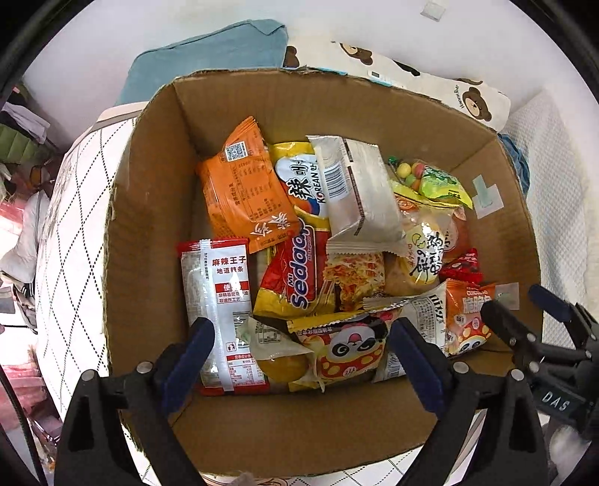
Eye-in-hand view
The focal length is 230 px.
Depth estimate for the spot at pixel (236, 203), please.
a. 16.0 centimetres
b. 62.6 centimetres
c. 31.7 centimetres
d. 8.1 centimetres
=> a.
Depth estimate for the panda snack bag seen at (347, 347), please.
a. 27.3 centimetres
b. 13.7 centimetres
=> b.
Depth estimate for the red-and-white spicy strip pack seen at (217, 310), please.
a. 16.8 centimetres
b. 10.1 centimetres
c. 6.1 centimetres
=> a.
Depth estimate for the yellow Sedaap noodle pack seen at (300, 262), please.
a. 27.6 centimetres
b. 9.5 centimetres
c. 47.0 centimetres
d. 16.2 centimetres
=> d.
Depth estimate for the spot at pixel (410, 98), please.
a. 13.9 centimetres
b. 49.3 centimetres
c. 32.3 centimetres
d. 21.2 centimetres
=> a.
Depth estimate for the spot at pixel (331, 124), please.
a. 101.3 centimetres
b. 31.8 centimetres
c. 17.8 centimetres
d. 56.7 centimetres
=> c.
